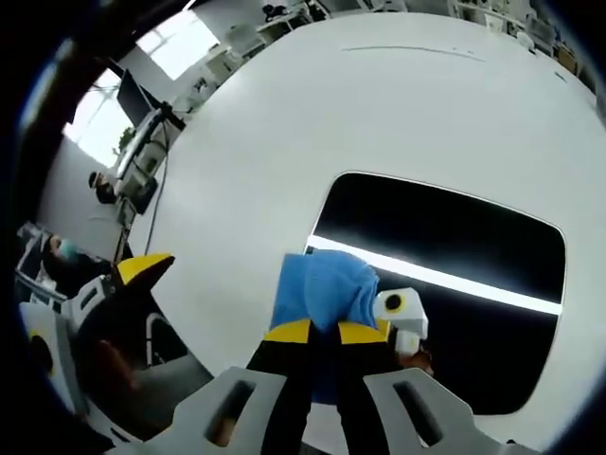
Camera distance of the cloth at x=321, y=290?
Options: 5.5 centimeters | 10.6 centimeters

10.6 centimeters

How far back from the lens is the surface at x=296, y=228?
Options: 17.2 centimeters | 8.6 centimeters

17.2 centimeters

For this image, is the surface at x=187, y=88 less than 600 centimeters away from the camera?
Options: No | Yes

Yes

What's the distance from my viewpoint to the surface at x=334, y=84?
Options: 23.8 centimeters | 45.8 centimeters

23.8 centimeters

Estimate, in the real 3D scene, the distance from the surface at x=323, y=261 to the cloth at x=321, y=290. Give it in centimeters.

1.7 centimeters

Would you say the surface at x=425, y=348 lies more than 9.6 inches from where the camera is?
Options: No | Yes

No

